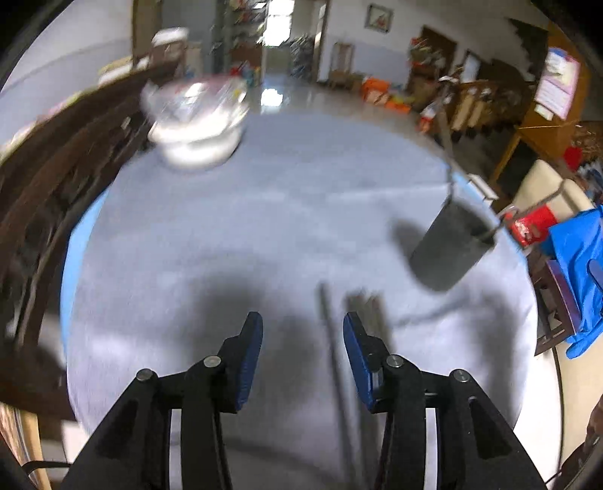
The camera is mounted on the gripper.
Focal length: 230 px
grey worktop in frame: Yes
